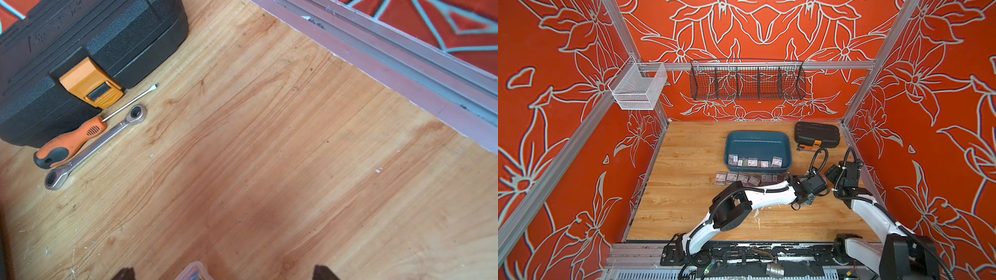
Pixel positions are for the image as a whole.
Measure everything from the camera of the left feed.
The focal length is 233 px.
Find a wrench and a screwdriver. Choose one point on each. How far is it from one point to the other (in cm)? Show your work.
Wrench: pixel (93, 147), depth: about 26.1 cm
Screwdriver: pixel (71, 144), depth: about 25.7 cm
Difference in the image plane: about 2.2 cm
Depth difference = 26.1 - 25.7 = 0.4 cm
Total distance = sqrt(difference in the image plane^2 + depth difference^2) = sqrt(2.2^2 + 0.4^2) = 2.2 cm
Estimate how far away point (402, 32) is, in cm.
25.1
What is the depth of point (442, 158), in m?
0.16
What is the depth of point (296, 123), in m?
0.20
